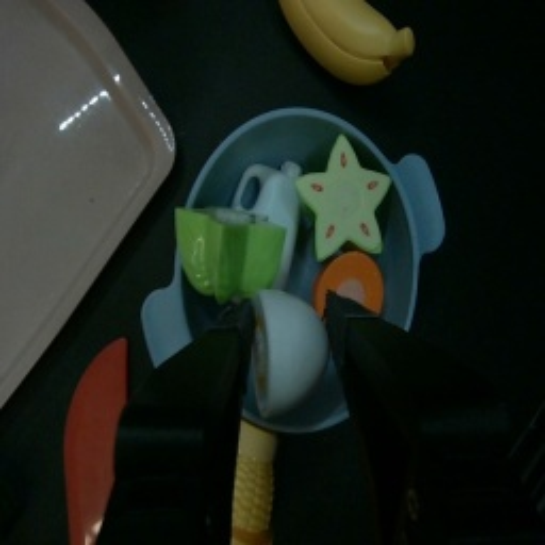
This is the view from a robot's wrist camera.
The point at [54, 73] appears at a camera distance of 0.197 metres.
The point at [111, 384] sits 0.197 metres from the camera.
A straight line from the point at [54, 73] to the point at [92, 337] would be 0.120 metres long.
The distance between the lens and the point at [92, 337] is 0.199 metres.
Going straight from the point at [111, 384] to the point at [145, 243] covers 0.066 metres.
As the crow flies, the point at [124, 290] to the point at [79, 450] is 0.075 metres.
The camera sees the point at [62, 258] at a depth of 0.194 metres.
